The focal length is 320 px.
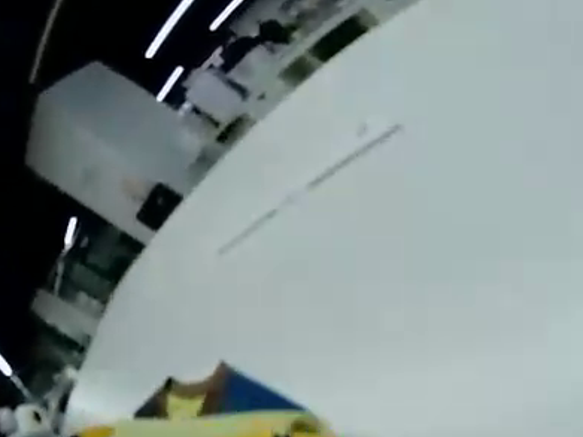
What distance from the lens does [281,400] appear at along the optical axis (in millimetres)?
168

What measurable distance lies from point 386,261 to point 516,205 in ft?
0.292

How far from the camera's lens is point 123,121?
2.630 m

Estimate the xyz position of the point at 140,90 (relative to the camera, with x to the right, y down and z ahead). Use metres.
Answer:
(-1.600, -1.507, 2.980)

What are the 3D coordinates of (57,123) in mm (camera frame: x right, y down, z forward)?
(-2166, -1061, 2285)

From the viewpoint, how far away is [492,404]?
0.088 meters

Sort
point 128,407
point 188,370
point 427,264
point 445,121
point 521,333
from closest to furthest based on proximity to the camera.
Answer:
point 521,333 < point 427,264 < point 445,121 < point 188,370 < point 128,407

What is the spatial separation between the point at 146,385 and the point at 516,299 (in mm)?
448

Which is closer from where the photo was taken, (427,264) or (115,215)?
(427,264)

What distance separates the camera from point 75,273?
4.670 meters

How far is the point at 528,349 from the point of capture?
91 mm

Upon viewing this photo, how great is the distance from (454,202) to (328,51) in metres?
3.129

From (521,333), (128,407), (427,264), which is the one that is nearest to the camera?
(521,333)

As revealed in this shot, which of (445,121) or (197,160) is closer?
(445,121)

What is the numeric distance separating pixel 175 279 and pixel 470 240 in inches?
21.55

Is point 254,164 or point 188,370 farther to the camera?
point 254,164

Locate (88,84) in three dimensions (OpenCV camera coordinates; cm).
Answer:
(-201.0, -152.4, 253.2)

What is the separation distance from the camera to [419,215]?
19.3 cm

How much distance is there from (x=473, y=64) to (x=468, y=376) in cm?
30.0

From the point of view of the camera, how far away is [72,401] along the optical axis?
960 millimetres

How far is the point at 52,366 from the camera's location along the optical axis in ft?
12.652

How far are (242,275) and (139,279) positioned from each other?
833 millimetres

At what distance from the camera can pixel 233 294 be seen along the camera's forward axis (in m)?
0.325
